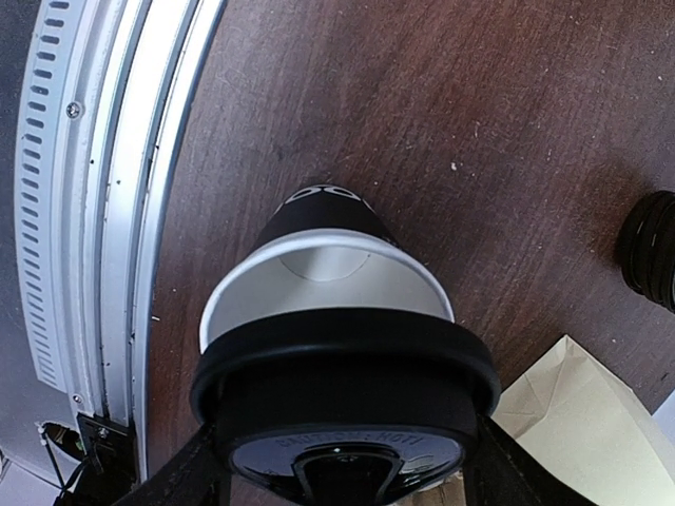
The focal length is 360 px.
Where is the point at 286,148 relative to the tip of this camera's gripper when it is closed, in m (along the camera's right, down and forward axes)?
(-0.033, -0.111, 0.100)

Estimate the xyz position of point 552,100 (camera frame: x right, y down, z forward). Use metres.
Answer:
(0.131, -0.094, 0.185)

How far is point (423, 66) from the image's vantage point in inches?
6.92

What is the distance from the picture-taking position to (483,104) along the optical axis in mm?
186

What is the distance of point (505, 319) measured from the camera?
257mm

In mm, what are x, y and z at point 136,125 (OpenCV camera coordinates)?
(-120, -72, 176)

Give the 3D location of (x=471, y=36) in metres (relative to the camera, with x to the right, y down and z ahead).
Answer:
(0.073, -0.121, 0.168)

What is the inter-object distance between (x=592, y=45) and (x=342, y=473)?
267mm

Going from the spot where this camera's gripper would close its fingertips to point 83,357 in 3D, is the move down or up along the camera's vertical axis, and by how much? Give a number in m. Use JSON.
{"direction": "down", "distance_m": 0.040}

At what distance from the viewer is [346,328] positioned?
6.8 centimetres

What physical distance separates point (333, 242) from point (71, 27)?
0.211 m

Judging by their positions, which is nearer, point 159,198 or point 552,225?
point 159,198

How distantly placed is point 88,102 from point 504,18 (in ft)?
0.825

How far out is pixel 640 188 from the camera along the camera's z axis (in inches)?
8.43

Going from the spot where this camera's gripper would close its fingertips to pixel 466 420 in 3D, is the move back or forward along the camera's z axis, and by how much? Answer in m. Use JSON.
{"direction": "back", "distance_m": 0.022}

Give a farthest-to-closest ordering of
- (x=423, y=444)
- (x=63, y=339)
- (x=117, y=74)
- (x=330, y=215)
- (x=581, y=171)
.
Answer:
(x=63, y=339) > (x=581, y=171) > (x=117, y=74) > (x=330, y=215) > (x=423, y=444)

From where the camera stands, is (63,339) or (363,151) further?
(63,339)

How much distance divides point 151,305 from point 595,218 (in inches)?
13.16

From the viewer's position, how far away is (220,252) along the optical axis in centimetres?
21.7

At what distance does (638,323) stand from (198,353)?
0.421 m

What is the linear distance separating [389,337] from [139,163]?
18.9 cm

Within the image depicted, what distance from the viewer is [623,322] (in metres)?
0.276

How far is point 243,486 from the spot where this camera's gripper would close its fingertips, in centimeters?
36.0

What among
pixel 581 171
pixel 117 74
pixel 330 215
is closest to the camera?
pixel 330 215

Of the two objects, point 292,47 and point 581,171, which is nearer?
point 292,47

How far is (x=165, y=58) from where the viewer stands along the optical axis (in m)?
0.161

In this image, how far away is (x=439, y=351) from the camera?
0.226 ft
